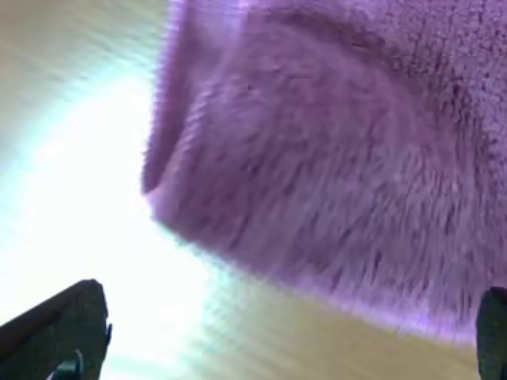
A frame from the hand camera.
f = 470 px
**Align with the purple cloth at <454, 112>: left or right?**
right

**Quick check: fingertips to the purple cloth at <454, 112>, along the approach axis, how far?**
5.4 cm

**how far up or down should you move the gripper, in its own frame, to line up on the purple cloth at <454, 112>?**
2.6 cm up

